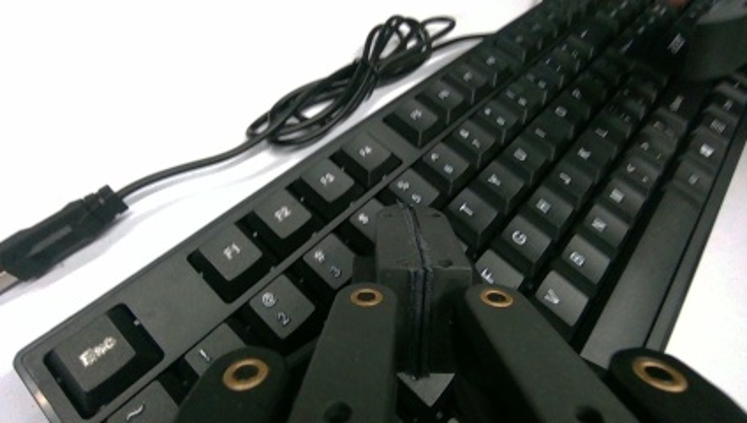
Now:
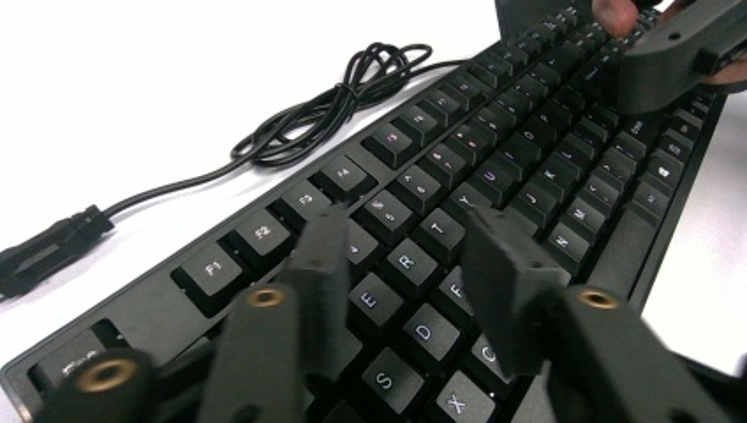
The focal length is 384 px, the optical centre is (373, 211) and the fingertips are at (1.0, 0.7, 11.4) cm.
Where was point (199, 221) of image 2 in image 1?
[215, 202]
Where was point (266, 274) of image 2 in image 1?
[287, 258]
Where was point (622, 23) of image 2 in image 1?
out of view
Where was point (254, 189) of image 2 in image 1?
[271, 169]
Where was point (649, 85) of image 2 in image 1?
[717, 53]
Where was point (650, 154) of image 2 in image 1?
[691, 131]
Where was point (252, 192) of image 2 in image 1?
[270, 173]
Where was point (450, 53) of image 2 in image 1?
[474, 26]
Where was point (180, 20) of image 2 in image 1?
out of view
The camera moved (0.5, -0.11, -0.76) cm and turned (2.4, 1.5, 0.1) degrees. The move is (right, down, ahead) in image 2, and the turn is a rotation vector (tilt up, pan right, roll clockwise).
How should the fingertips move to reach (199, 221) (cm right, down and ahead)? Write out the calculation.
Match in image 1: (215, 202)
Lens distortion: small
Corrected for the turn = (215, 202) rotated by (-2.4, -1.5, -0.1) degrees = (203, 218)
Shift in x = 203 - 199 = 4 px, too small to triangulate
Estimated depth ~ 14.7 cm
Right of the camera = (x - centre x) * depth / focal length = (199 - 373) * 14.7 / 384 = -6.7 cm
Down from the camera = (y - centre y) * depth / focal length = (221 - 211) * 14.7 / 384 = 0.4 cm
Offset = (right, down, depth) - fingertips = (-6.7, 0.4, 14.7) - (1.0, 0.7, 11.4) = (-7.7, -0.3, 3.3) cm
Between the fingers? no
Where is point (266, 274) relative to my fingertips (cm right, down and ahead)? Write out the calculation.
Match in image 1: (287, 258)
Lens distortion: small
Corrected for the turn = (287, 258) rotated by (-2.4, -1.5, -0.1) degrees = (276, 275)
Shift in x = 276 - 266 = 10 px
Pixels from centre = 276 - 373 = -97 px
Depth = (focal length * move right - pixels from centre * move ahead) / shift = (384 * 0.5 - (-97) * (-0.76)) / 10 = (192 - 73.72) / 10 = 118.28 / 10 = 11.8 cm
Right of the camera = (x - centre x) * depth / focal length = (266 - 373) * 11.8 / 384 = -3.3 cm
Down from the camera = (y - centre y) * depth / focal length = (274 - 211) * 11.8 / 384 = 1.9 cm
Offset = (right, down, depth) - fingertips = (-3.3, 1.9, 11.8) - (1.0, 0.7, 11.4) = (-4.3, 1.2, 0.4) cm
Between the fingers? maybe
